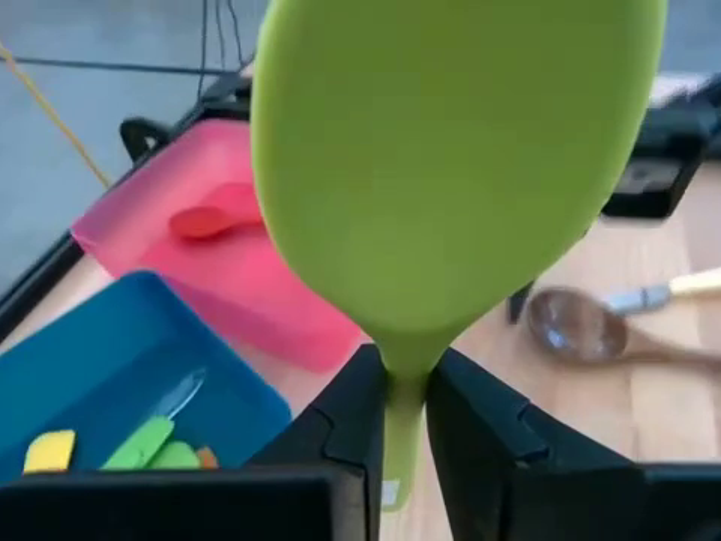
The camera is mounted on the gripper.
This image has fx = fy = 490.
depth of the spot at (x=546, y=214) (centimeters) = 8
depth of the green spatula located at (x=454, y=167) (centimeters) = 8
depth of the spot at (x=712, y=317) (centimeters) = 36
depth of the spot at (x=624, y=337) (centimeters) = 34
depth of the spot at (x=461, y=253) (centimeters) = 9
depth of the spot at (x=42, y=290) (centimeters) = 44
